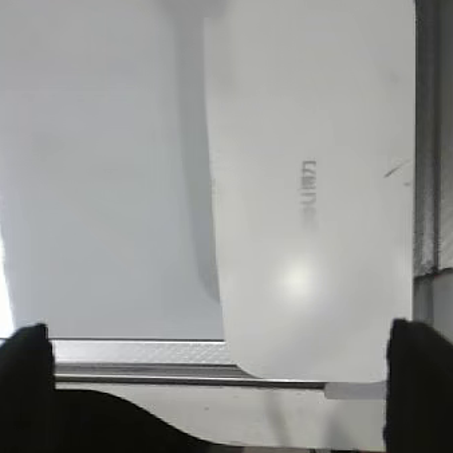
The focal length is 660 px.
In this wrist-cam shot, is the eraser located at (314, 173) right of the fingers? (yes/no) Yes
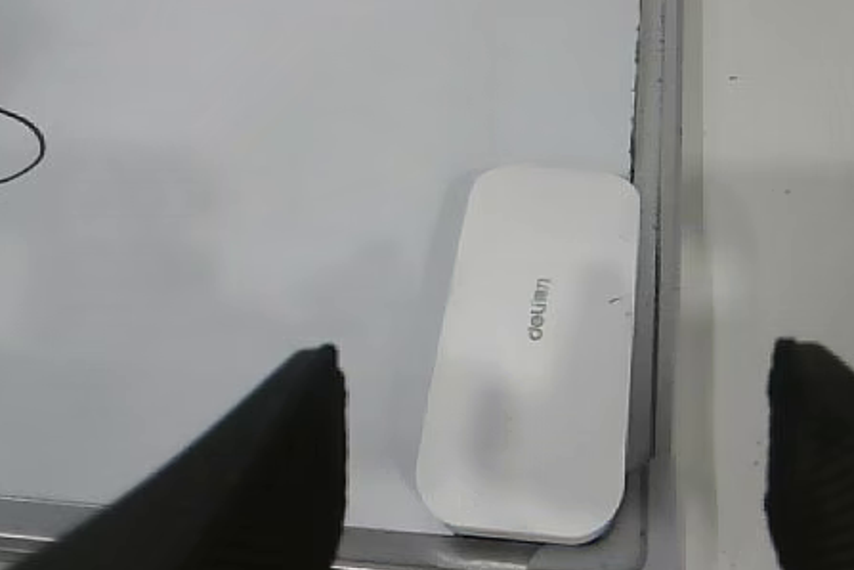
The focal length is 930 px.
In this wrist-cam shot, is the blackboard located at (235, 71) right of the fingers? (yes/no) No
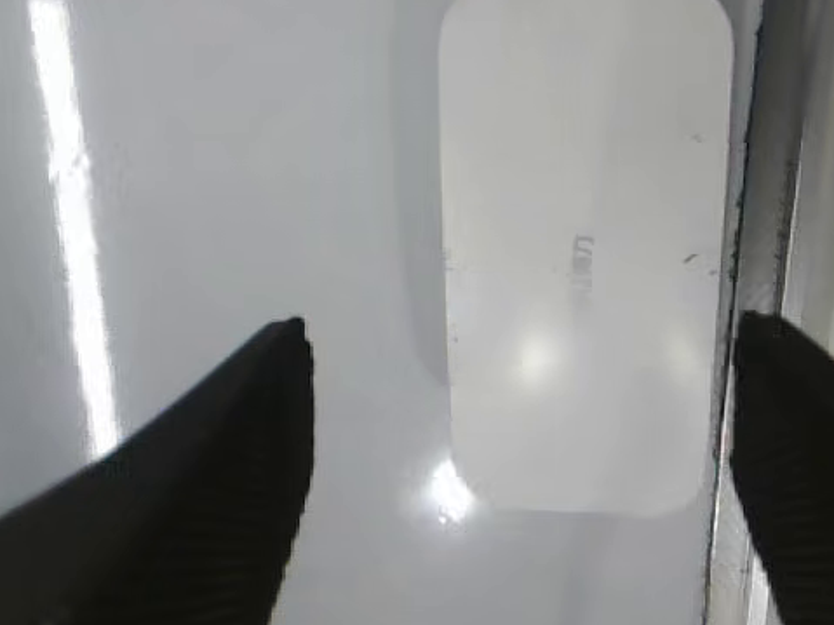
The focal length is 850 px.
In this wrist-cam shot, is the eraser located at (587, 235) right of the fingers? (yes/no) Yes
